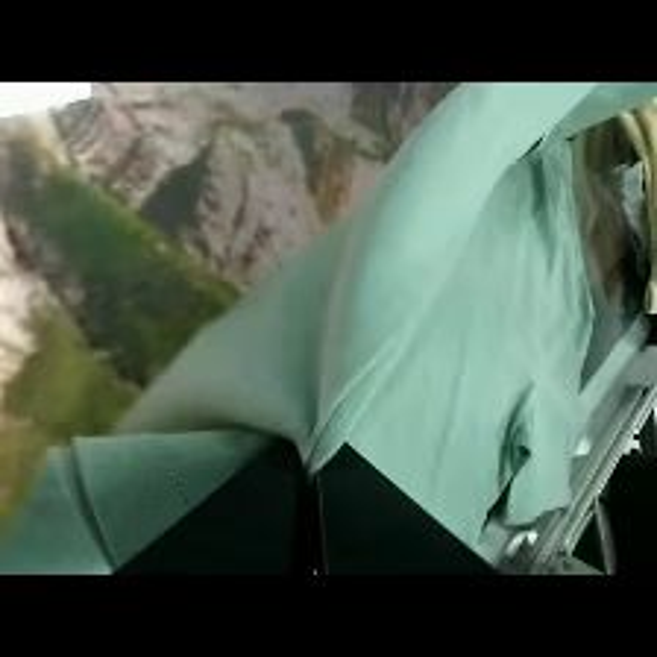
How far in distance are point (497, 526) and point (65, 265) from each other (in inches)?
19.29

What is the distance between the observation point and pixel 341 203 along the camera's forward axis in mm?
454

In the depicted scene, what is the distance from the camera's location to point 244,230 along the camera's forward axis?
39.6 centimetres

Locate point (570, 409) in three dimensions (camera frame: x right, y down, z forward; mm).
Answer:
(275, 72, 734)

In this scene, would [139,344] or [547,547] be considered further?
[547,547]

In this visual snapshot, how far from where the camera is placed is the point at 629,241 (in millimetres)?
866

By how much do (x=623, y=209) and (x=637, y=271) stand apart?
0.301 ft

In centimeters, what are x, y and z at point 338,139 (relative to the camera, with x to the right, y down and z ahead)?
(2.1, -12.9, 45.2)

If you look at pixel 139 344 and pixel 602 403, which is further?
pixel 602 403

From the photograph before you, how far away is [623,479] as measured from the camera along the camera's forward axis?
30.57 inches

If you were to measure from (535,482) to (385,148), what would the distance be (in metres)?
0.377

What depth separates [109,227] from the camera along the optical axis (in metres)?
0.336

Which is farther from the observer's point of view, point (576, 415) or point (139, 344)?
point (576, 415)

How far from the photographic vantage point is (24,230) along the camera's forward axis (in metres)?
0.307

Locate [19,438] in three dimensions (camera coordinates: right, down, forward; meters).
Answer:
(-0.127, 0.043, 0.311)

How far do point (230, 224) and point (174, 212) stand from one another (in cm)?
3.7

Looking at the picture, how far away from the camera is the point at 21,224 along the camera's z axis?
0.306m

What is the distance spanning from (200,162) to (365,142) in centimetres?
14.1

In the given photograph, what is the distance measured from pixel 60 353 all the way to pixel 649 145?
2.414ft

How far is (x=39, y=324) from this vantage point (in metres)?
0.314

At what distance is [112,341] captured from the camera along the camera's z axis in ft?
1.115
